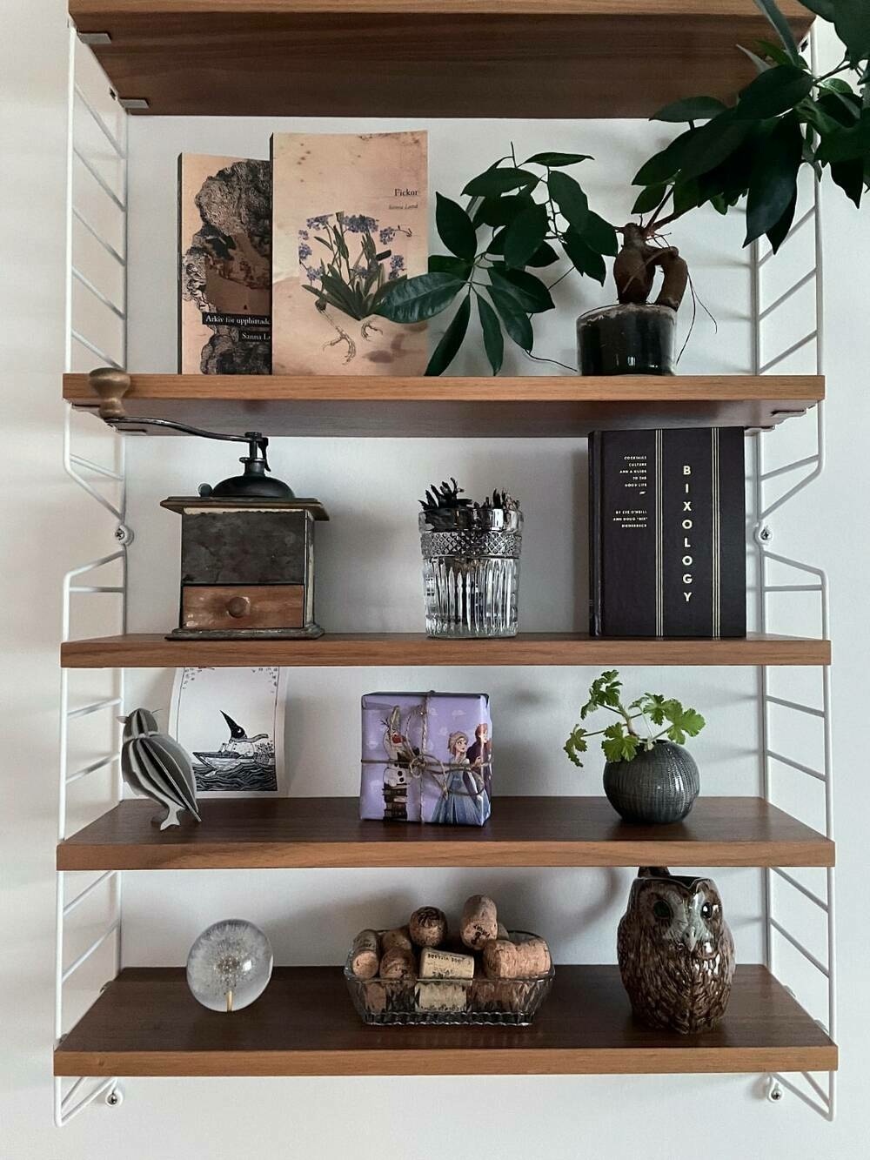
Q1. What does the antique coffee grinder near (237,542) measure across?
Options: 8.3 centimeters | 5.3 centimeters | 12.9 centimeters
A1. 12.9 centimeters

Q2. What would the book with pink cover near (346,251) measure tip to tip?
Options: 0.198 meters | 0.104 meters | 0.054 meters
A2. 0.198 meters

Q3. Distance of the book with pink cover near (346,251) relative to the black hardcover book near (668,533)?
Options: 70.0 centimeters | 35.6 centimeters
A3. 35.6 centimeters

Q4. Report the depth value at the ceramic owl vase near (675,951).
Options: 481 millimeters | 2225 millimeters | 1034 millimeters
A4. 1034 millimeters

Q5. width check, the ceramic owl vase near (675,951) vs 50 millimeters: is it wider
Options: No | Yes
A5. Yes

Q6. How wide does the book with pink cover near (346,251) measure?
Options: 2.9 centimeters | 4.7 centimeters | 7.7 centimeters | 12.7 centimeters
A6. 12.7 centimeters

